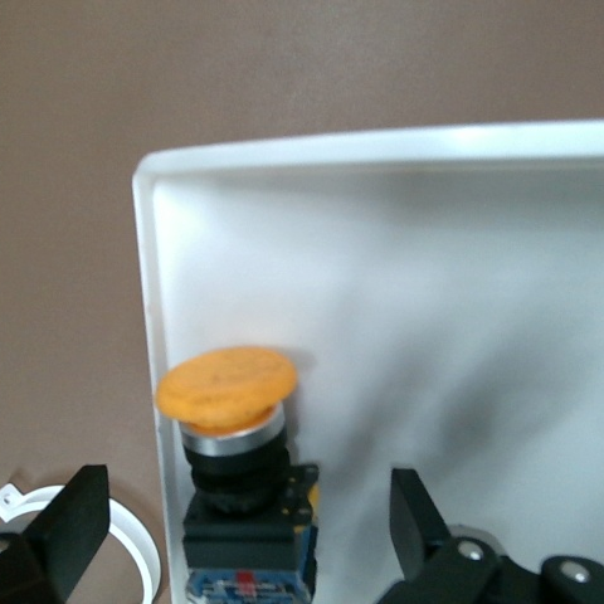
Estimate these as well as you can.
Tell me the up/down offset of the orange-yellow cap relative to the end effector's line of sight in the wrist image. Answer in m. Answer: Up by 0.040m.
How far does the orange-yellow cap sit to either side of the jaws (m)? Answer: Left by 0.007m.
